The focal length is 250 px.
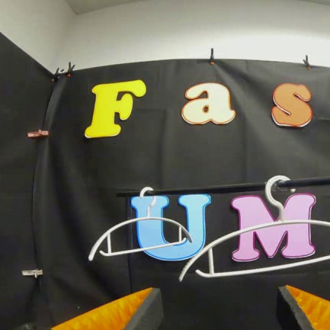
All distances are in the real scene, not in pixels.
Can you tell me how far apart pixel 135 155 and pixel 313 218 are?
820 millimetres

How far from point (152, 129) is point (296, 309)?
3.452ft

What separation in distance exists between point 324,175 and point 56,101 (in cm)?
142.1

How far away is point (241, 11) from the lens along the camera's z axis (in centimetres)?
147.0

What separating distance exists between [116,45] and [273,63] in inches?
47.42

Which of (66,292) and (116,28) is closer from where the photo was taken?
(66,292)

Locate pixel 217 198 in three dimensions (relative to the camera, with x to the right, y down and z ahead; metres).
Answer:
(0.207, 0.151, 0.941)

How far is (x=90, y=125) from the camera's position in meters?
1.155

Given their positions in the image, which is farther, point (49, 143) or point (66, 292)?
point (49, 143)

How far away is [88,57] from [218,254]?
1.817m

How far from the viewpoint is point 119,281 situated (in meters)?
0.931

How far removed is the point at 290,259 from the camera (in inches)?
31.67

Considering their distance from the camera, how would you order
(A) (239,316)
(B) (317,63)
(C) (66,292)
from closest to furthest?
(A) (239,316)
(C) (66,292)
(B) (317,63)

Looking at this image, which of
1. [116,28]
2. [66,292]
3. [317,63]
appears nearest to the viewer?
[66,292]

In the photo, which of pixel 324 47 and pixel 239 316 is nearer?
pixel 239 316

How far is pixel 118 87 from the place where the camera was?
120.3 cm

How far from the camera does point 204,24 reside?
151.3cm

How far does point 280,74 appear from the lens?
1077mm

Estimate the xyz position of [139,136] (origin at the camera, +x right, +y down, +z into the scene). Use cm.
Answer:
(-12.1, -14.9, 110.1)

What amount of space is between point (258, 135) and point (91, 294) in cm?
112.5

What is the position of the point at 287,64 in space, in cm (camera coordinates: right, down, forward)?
(62.4, -63.6, 108.9)

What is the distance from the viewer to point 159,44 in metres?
1.552

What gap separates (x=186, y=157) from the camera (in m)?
1.039
